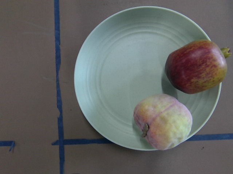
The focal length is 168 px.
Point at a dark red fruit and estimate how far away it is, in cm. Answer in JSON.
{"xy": [196, 67], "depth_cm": 21.5}
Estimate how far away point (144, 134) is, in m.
0.240
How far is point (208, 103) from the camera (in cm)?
26.0
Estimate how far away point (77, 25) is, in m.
0.309
